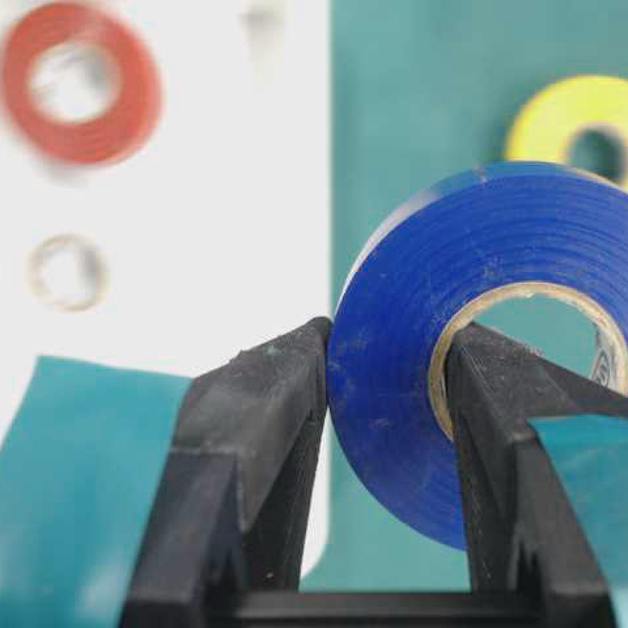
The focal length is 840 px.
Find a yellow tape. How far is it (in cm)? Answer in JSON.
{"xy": [611, 105], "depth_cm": 38.3}
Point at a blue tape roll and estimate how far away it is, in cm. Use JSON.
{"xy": [500, 225], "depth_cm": 14.3}
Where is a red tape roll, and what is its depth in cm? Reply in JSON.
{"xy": [110, 136], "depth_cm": 38.8}
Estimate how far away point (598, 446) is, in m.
0.088
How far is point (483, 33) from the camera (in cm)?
39.9
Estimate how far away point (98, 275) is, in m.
0.398
